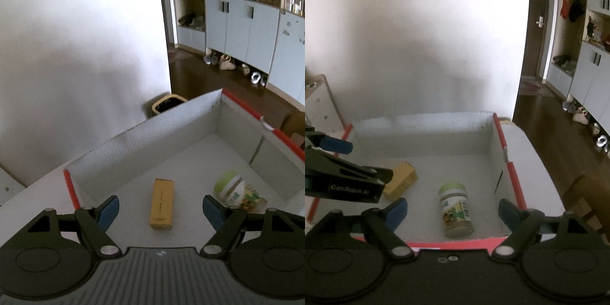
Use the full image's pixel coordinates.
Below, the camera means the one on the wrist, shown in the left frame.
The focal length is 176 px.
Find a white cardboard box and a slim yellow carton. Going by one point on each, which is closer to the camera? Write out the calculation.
White cardboard box: pixel (179, 131), depth ~ 27.7 cm
Slim yellow carton: pixel (161, 204), depth ~ 23.5 cm
Compare the depths: 23.5 < 27.7
Closer to the camera: slim yellow carton
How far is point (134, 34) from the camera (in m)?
0.773
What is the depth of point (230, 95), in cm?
25.3
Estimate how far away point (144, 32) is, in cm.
79.4
